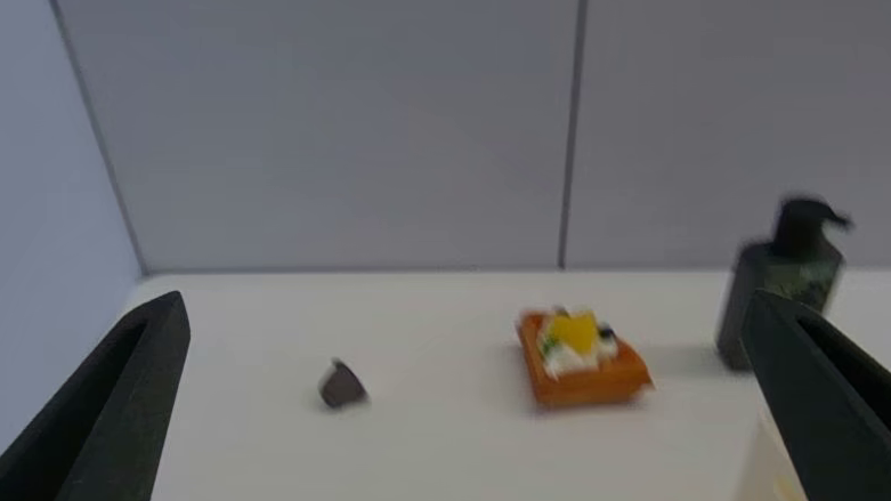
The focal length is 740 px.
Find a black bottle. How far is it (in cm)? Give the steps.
Position in the image: (786, 265)
Edges: (735, 269), (826, 301)
Size in the image = sqrt((826 - 735)**2 + (301 - 269)**2) = 96 px
True size ~ 6.7 cm
Distance = focal length * true size / size in the image = 740 * 6.7 / 96 = 51.6 cm
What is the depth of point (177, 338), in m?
0.116
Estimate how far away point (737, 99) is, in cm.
58.3
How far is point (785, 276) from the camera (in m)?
0.506
